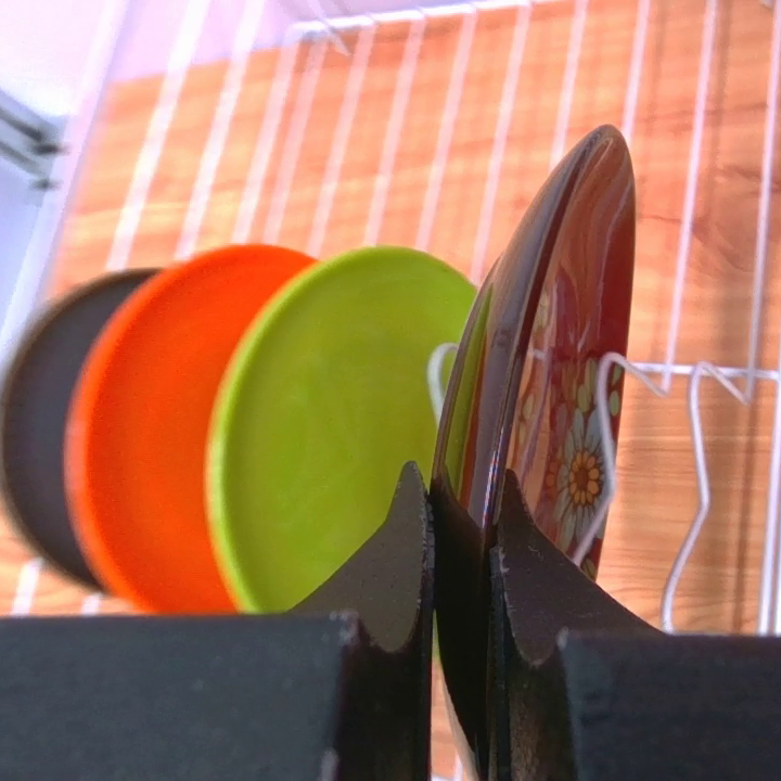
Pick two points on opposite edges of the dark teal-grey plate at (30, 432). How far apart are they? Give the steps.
Physical size ≈ 10.1 cm
Edges: (37, 554), (87, 282)
Size in the image = sqrt((87 - 37)^2 + (554 - 282)^2) = 277 px
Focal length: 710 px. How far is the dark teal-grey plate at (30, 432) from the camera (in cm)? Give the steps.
Distance = focal length * physical size / size in the image = 710 * 10.1 / 277 = 25.9 cm
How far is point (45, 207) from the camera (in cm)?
54.0
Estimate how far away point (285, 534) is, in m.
0.212
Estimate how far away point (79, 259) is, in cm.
45.4
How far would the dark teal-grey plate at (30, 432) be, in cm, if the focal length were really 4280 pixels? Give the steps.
Distance = focal length * physical size / size in the image = 4280 * 10.1 / 277 = 156.1 cm
